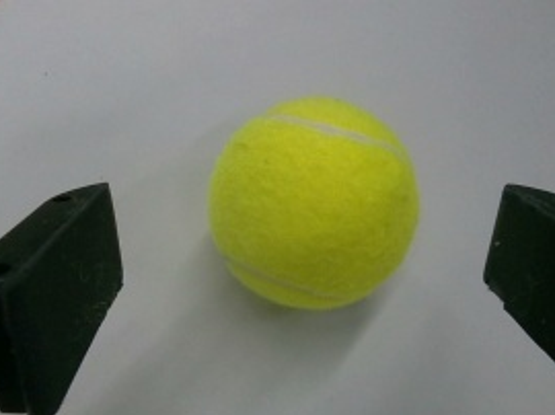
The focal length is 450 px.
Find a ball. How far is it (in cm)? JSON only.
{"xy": [313, 202], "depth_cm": 11.4}
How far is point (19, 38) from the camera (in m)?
0.199
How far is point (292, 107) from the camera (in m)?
0.127
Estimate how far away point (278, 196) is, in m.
0.116
